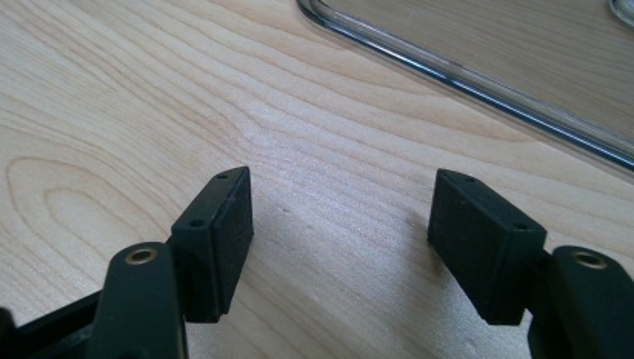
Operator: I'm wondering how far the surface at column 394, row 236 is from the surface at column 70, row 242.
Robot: 102 millimeters
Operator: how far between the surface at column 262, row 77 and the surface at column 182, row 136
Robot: 41 millimeters
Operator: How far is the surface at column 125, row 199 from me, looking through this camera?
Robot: 112 millimeters
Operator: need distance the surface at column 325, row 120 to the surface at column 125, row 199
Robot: 76 millimeters
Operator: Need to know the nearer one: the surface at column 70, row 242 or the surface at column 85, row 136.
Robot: The surface at column 70, row 242
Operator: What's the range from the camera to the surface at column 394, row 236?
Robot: 106 millimeters
